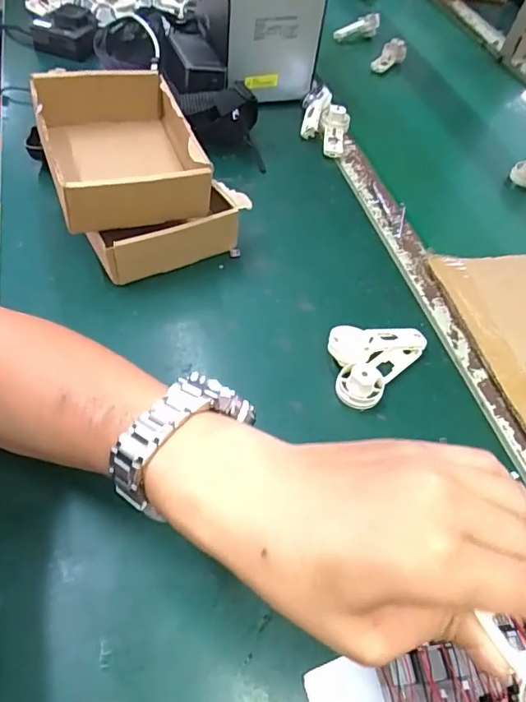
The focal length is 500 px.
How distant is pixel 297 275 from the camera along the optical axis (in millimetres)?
510

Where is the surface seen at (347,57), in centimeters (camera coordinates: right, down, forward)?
(15.2, -53.0, 90.4)

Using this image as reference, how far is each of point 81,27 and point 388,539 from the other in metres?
0.784

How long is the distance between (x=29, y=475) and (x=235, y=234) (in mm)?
290

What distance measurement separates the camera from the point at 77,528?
1.161 feet

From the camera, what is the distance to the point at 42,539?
343mm

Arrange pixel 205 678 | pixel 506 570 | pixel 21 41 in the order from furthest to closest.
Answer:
pixel 21 41 > pixel 205 678 > pixel 506 570

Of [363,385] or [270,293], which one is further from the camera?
[270,293]

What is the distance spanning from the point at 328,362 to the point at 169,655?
0.829ft

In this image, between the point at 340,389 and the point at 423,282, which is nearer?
the point at 340,389

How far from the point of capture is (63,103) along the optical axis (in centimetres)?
52.1

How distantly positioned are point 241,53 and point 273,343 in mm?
411

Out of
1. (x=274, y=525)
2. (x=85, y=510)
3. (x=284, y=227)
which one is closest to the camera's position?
(x=274, y=525)

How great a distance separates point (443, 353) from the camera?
48.5 centimetres

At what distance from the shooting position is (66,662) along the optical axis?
306 mm

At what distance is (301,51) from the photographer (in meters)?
0.665

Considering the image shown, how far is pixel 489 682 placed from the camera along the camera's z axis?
12.37 inches

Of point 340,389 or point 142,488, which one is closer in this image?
point 142,488

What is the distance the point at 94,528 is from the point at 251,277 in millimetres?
274

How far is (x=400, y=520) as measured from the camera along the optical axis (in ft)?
0.599

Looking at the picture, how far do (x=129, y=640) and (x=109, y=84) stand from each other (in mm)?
495

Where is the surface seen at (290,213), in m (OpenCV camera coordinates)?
(0.032, -0.161, 0.587)

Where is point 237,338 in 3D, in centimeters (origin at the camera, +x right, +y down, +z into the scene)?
(-2.3, -1.2, 46.1)
